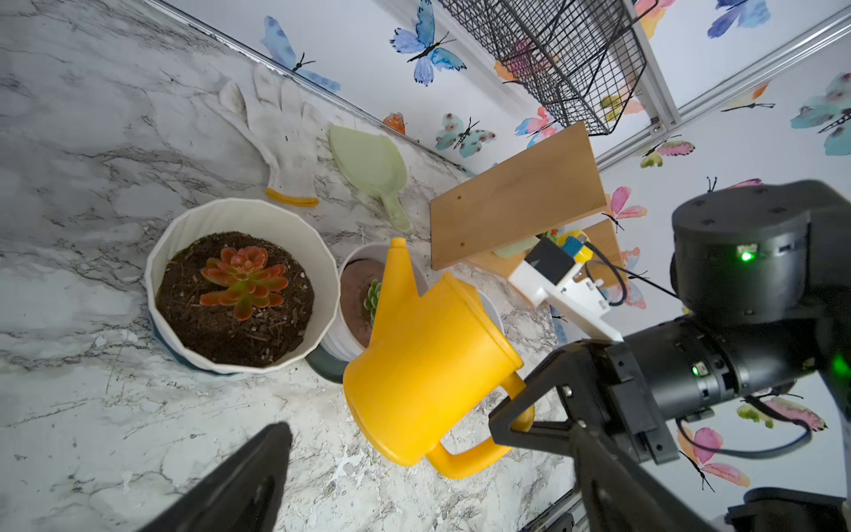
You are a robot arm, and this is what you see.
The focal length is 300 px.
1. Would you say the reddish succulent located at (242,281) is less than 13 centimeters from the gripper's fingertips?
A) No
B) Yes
A
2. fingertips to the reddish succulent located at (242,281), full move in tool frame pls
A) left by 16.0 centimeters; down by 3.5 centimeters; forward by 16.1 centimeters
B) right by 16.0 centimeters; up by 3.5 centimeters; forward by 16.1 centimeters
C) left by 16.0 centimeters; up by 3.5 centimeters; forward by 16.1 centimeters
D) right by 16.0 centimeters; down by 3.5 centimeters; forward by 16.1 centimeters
A
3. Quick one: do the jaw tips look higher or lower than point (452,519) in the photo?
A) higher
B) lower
A
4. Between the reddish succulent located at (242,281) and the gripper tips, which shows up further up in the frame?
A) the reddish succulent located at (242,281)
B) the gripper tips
A
